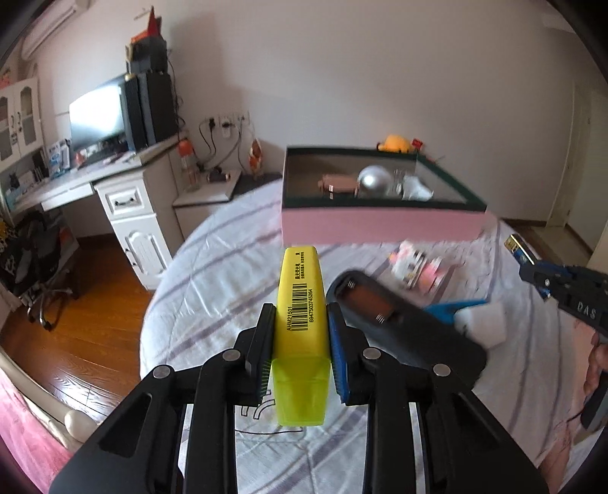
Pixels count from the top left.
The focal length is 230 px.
[request] Could you tell me how far apart point [262, 342] and the white adapter at pixel [483, 323] really are? Don't guess: give 'none' if it isn't shown.
[reply] about 17.6 centimetres
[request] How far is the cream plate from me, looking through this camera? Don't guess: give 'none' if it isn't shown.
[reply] none
